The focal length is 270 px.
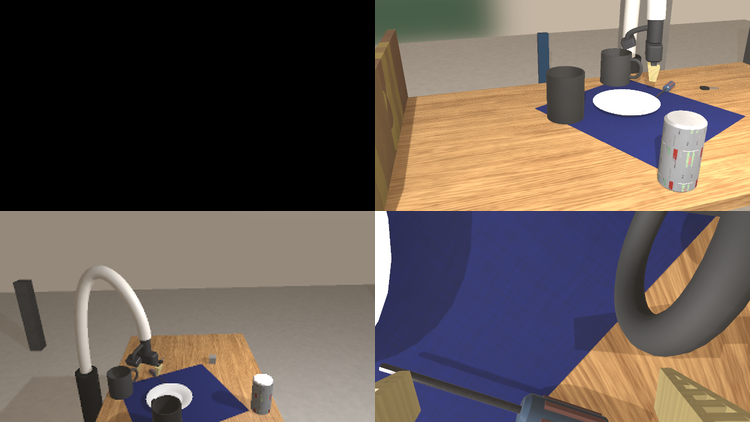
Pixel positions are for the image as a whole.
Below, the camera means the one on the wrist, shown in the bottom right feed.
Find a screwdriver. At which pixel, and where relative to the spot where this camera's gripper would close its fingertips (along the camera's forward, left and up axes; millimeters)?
(527, 409), offset (38, 8, -20)

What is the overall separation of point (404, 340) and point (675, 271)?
0.136 metres

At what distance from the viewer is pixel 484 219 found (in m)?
0.111

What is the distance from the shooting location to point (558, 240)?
115mm

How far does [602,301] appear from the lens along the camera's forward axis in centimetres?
12.7

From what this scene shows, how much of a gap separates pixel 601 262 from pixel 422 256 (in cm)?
7.9

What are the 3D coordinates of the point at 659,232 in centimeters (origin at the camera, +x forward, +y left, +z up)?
(11.5, -4.2, 3.6)

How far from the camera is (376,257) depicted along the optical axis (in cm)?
10.1

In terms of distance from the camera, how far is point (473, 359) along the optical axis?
0.459ft

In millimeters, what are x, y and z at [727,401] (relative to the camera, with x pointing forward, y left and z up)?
(72, -44, -23)

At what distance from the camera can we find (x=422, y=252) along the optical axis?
0.116 metres

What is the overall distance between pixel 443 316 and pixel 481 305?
0.020 m

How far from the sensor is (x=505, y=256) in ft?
0.386

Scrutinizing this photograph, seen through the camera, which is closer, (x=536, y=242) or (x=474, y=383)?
(x=536, y=242)

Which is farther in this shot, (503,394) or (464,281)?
(503,394)

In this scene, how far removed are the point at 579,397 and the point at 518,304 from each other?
6.5 cm

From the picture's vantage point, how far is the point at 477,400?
13.5 centimetres
